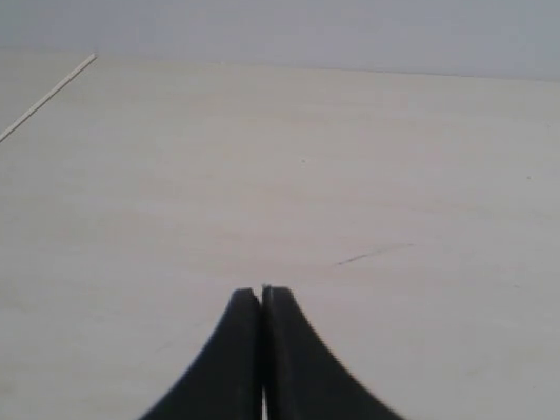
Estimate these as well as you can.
The surface at [133, 103] appears at a camera distance of 23 inches.
Behind the surface at [112, 367], at a greater camera distance, sits the surface at [468, 135], by 9 inches.
The scene depth at the surface at [22, 55] is 28 inches.
Relative to the camera, the surface at [177, 367] sits at a depth of 12 inches.
